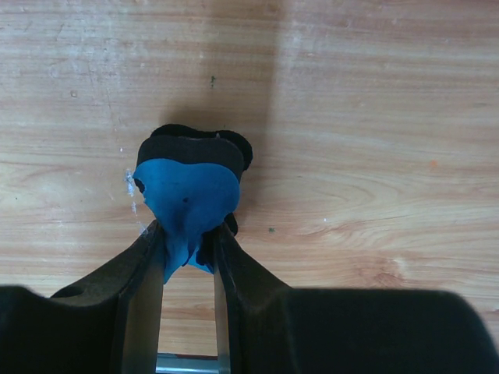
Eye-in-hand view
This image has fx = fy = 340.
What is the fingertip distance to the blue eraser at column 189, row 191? 4.0 centimetres away.
